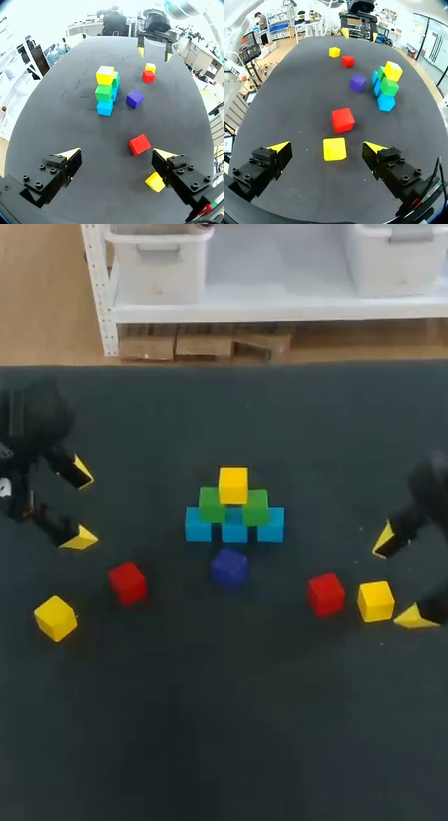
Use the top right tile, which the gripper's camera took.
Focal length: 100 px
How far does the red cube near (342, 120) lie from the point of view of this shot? around 15.7 centimeters
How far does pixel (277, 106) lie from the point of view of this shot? around 19.7 centimeters
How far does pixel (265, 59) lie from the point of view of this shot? around 187.3 centimeters
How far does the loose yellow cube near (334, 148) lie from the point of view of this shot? around 13.0 centimeters
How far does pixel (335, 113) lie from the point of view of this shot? around 16.3 centimeters
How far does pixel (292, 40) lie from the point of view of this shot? around 266.3 centimeters
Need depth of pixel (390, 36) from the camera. around 294.8 centimeters
